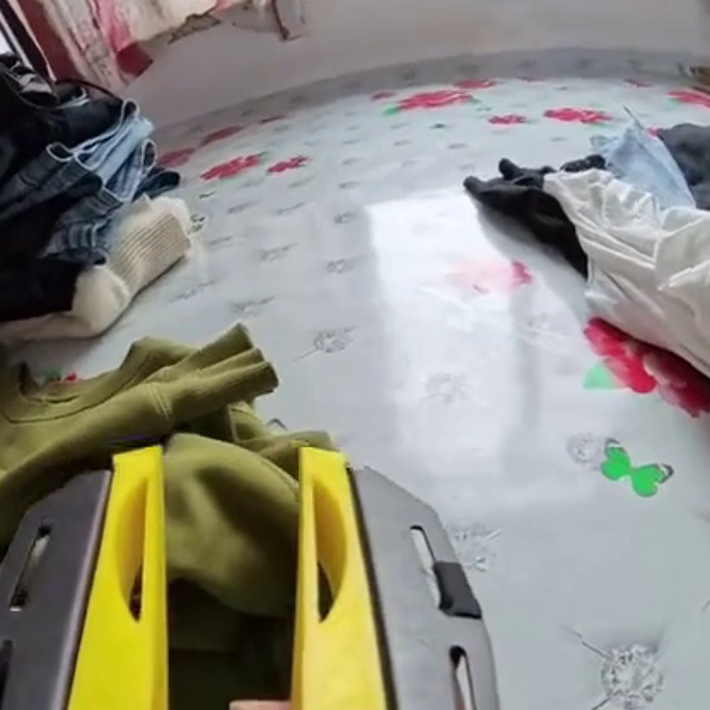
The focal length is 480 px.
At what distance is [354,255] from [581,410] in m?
0.409

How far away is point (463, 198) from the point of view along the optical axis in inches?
33.15

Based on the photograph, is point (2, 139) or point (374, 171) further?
point (374, 171)

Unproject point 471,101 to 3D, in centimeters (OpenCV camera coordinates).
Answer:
(39.4, -77.4, 142.5)

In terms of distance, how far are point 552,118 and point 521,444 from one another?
1145 millimetres

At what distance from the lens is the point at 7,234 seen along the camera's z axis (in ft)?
1.966

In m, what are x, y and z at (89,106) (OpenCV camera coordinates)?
(-0.400, -0.440, 0.679)

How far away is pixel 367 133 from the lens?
4.222ft

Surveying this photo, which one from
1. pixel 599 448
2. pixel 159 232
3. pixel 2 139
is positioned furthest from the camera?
pixel 159 232

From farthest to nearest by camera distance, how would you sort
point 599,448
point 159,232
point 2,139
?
1. point 159,232
2. point 2,139
3. point 599,448

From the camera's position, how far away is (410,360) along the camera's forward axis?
0.512 m

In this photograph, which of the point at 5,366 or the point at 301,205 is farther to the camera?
the point at 301,205

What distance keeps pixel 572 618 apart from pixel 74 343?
75.0 centimetres

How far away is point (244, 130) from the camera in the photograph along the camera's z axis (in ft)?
5.550

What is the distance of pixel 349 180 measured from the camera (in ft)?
3.311

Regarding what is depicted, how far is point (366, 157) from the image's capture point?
111.8cm

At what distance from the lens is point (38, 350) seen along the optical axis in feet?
2.292

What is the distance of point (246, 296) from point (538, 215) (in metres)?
0.428

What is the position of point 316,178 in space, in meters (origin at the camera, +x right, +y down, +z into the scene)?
(-0.069, -0.395, 1.068)

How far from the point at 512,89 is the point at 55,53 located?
66.03 inches

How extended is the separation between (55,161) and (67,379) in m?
0.327

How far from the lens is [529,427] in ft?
1.382

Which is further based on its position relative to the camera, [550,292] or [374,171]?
[374,171]
